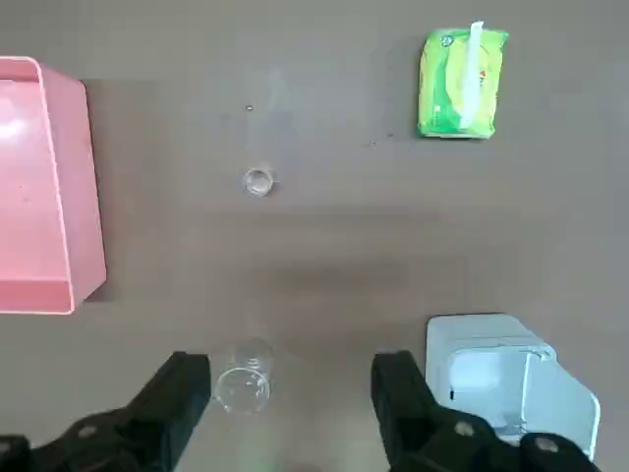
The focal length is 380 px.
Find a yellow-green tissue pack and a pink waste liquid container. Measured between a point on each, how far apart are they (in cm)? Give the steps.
Yellow-green tissue pack: pixel (462, 59), depth ≈ 46.5 cm
Pink waste liquid container: pixel (51, 238), depth ≈ 58.4 cm
Gap in the image plane ≈ 63.0 cm
Depth gap = 58.4 - 46.5 = 11.9 cm
Total distance = √(gap in the image plane² + depth gap²) = √(63.0² + 11.9²) = 64.1 cm
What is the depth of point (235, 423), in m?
0.67
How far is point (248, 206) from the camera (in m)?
0.57
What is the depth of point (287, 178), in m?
0.56
